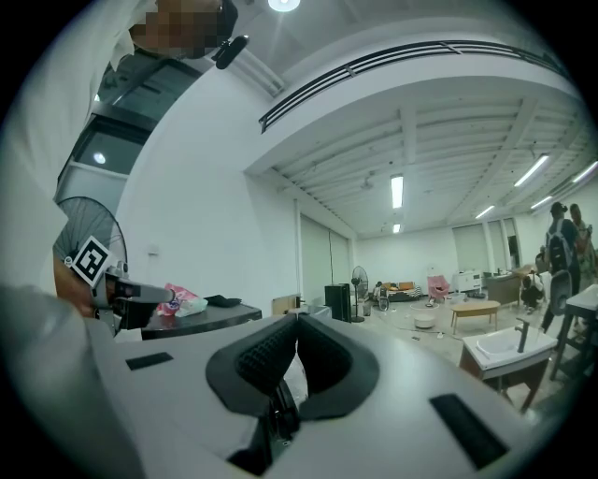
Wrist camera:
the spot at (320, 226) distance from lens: 389.5 centimetres
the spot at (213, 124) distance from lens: 136.1 centimetres
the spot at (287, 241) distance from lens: 231.6 centimetres
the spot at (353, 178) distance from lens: 235.3 centimetres
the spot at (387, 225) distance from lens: 475.0 centimetres
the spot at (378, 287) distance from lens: 478.8 centimetres
